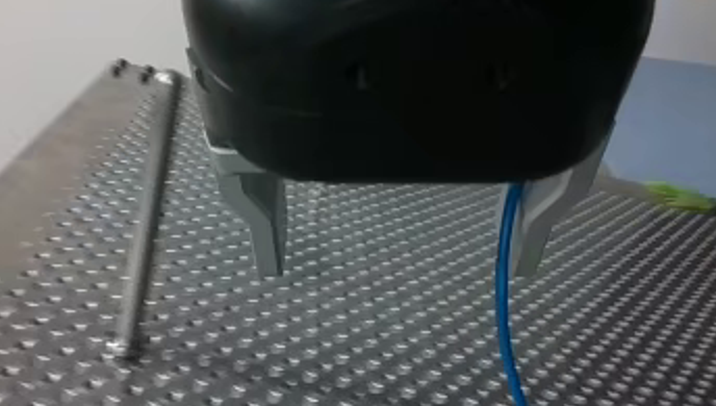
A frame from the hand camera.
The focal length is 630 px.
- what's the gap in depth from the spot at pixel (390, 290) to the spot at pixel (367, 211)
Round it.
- 10 cm
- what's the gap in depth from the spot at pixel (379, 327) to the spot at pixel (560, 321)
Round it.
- 7 cm
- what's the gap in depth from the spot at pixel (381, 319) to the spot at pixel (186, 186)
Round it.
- 9 cm
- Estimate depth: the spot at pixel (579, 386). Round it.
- 42 cm
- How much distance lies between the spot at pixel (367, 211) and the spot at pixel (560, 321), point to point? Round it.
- 19 cm
